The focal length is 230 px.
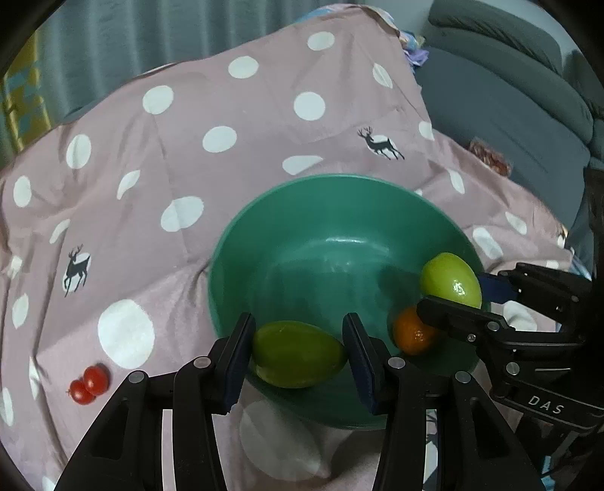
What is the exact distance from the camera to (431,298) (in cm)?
11.5

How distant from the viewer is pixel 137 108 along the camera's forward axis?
12.27 inches

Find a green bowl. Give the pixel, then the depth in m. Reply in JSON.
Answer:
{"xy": [321, 219], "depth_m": 0.233}

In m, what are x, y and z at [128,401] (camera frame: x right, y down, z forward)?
(-0.056, 0.046, 0.049)

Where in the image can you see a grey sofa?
(510,94)

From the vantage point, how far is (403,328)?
167 mm

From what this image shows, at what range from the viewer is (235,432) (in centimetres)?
13.5

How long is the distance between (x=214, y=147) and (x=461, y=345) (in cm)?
46.6

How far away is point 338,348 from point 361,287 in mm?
131

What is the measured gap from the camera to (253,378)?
0.106 m

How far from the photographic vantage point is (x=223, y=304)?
0.470 ft

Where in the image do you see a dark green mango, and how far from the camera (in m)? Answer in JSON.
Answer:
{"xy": [298, 353], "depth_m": 0.093}

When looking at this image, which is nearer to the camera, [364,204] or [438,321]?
[438,321]

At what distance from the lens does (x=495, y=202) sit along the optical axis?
1.244 ft

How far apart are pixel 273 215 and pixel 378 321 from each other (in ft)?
0.448

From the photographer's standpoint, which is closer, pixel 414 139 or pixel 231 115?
pixel 231 115

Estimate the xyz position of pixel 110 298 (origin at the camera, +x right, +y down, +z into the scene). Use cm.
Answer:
(-22.4, 4.8, 20.4)

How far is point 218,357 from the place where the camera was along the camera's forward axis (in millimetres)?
81

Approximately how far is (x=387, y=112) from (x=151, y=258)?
1.716 feet

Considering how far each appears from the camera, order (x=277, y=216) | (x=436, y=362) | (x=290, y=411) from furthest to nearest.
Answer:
(x=277, y=216), (x=436, y=362), (x=290, y=411)
